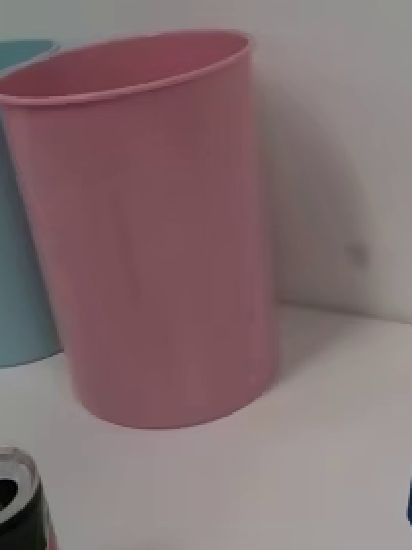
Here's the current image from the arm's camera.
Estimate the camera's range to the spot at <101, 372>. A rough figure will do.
52 centimetres, roughly.

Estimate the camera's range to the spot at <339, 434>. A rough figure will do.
50 centimetres, roughly.

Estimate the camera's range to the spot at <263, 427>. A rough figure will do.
52 centimetres, roughly.

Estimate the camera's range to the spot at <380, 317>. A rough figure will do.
62 centimetres, roughly.

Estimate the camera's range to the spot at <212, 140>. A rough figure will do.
45 centimetres, roughly.

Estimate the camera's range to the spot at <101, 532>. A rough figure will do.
45 centimetres, roughly.

